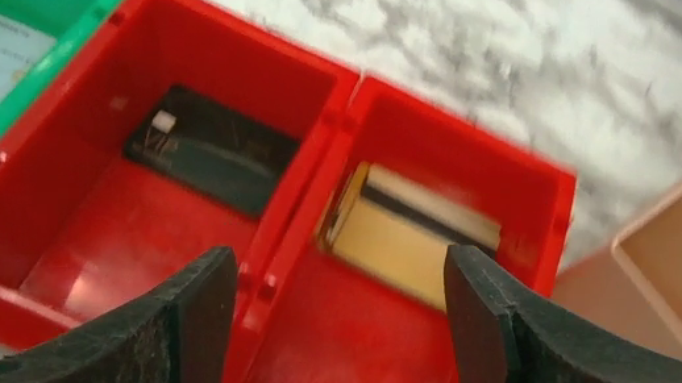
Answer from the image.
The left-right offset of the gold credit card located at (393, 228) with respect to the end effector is 0.022 meters right.
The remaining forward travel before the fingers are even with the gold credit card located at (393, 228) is 0.107 meters.
